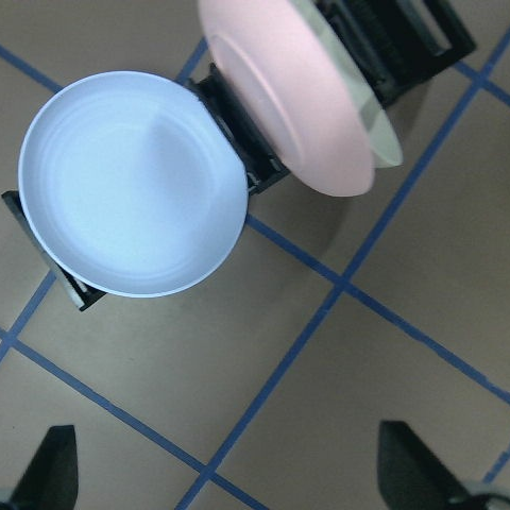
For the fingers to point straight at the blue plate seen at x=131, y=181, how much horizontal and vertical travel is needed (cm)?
left 6.5 cm, up 9.3 cm
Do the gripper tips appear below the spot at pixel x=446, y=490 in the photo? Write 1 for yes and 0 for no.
0
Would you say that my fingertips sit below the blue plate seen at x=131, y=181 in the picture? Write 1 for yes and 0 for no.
1
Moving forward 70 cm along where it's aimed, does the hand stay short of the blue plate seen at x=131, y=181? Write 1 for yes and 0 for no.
0
